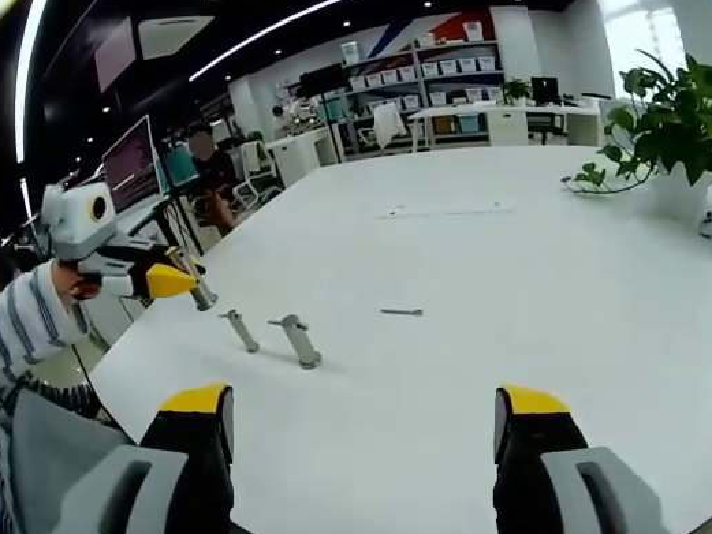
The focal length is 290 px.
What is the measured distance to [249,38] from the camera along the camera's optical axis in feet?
10.65

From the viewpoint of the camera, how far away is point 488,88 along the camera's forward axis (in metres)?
3.87

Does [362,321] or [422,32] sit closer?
[362,321]

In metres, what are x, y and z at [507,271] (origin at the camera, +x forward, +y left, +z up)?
(0.359, -0.208, -0.006)

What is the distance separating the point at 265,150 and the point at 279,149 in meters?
0.20

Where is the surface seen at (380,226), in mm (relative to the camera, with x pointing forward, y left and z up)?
(571, -49, 81)

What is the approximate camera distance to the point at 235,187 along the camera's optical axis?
7.398 feet

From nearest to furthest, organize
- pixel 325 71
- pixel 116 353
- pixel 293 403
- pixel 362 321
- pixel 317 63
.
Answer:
1. pixel 293 403
2. pixel 362 321
3. pixel 116 353
4. pixel 325 71
5. pixel 317 63

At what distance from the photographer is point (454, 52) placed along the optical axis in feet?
12.15

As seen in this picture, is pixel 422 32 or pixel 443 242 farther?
pixel 422 32

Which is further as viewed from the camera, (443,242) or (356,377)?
(443,242)

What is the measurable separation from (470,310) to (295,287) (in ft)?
0.87

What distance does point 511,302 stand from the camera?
31.0 centimetres

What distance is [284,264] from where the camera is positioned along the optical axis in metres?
0.53

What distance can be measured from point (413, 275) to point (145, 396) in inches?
17.02

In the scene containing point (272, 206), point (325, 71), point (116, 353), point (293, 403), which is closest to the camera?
point (293, 403)

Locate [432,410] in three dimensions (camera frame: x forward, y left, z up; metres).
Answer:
(0.229, -0.069, -0.128)

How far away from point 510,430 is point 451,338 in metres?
0.20

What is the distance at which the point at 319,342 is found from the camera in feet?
1.11

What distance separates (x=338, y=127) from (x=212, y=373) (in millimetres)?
4388

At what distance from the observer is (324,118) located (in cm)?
360.1

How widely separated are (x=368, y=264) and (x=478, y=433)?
311 millimetres

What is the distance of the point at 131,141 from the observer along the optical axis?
1.897 feet
